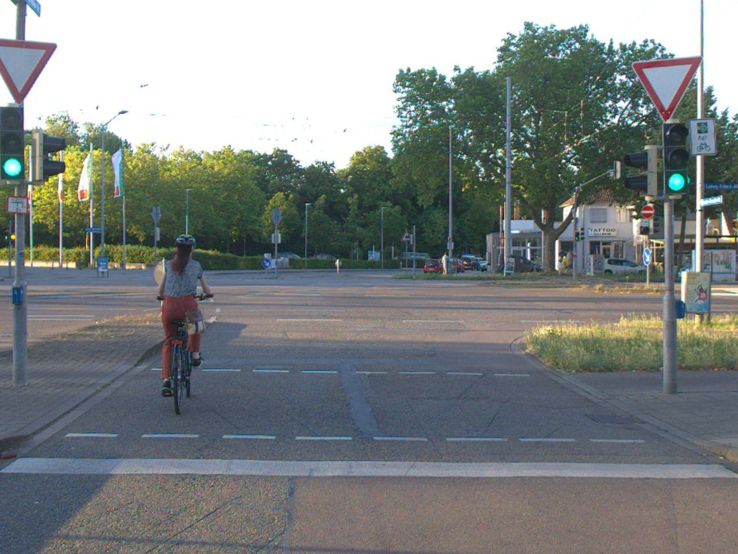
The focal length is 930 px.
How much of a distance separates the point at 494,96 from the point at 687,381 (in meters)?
53.4

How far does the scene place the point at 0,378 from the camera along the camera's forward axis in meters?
11.6

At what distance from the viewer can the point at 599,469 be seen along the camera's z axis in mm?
7206

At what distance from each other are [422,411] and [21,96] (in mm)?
5838

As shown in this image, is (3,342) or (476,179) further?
(476,179)

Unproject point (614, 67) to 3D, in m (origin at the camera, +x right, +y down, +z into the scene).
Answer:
(16.88, -13.75, 64.27)

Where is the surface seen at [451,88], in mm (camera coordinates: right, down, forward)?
(5679, -12385, 64110)

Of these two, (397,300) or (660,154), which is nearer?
(397,300)

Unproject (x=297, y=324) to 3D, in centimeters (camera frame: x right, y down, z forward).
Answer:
(-158, 99, 2065)

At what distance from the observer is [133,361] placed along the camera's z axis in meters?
13.2

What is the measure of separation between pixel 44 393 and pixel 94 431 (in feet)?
7.51

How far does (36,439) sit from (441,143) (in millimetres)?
58248

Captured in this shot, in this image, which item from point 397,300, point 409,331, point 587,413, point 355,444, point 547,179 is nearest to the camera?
point 355,444

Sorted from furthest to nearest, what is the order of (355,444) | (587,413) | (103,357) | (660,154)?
(660,154) > (103,357) > (587,413) > (355,444)

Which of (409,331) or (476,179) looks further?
(476,179)

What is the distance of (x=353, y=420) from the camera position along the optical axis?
361 inches

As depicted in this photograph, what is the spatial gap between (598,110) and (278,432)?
5563 centimetres

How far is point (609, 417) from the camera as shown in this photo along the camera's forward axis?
9899mm

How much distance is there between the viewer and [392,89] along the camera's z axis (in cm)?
6704

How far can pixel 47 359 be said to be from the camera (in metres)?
13.4

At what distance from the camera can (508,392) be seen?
37.2 feet

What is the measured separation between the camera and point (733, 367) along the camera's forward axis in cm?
1368

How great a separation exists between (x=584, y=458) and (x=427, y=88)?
57394 mm
